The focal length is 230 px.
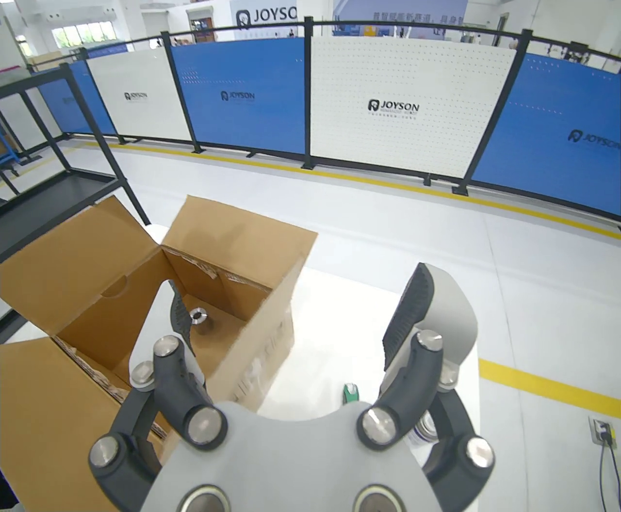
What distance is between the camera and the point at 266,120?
238.8 centimetres

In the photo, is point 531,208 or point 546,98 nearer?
point 546,98

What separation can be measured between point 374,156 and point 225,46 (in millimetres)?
1756

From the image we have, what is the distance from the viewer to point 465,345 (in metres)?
0.079

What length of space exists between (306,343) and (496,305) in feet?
4.194

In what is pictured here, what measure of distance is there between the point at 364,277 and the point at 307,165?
1563 mm

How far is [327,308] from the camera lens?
52.9 centimetres

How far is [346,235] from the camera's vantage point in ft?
5.427

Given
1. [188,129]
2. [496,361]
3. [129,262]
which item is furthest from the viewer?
[188,129]

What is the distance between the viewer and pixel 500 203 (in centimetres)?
194.5

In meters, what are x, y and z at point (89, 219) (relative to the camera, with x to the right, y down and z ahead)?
(-0.367, -0.062, 0.384)

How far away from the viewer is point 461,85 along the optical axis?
5.345 ft

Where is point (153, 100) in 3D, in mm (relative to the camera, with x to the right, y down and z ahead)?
(-1772, -1818, 2604)

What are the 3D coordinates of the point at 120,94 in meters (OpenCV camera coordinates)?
(-2.280, -1.998, 2.711)

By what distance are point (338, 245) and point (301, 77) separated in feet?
5.314

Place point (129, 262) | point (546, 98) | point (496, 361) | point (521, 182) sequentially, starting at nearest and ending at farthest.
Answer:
point (129, 262)
point (496, 361)
point (546, 98)
point (521, 182)

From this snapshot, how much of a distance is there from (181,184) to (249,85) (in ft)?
3.876

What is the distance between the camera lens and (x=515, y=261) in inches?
57.79

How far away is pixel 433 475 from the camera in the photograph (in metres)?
0.062

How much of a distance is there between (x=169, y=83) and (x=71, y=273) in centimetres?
301.7

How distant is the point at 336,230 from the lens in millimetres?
1696

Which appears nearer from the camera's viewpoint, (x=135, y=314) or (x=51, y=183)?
(x=135, y=314)

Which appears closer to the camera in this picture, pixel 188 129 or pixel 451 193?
pixel 451 193
